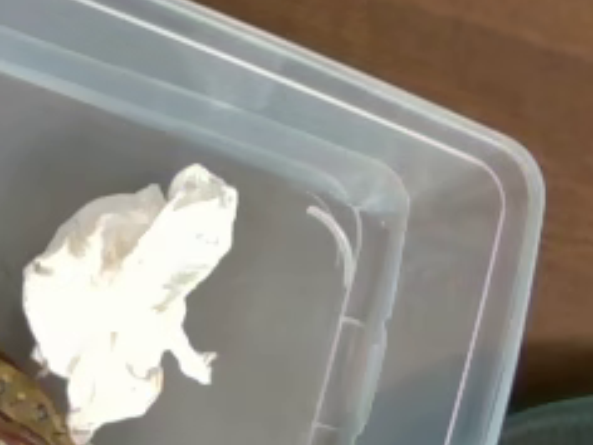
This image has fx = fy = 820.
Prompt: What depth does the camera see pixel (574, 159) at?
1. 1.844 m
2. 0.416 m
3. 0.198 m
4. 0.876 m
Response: 2

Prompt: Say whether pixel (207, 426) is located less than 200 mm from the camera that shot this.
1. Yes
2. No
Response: 2

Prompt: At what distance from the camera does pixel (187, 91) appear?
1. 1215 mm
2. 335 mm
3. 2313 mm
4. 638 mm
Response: 2

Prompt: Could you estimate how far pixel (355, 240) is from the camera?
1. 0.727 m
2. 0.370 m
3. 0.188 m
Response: 2

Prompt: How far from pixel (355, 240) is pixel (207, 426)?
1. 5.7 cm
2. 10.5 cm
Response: 2

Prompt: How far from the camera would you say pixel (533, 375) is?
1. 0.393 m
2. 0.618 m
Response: 1

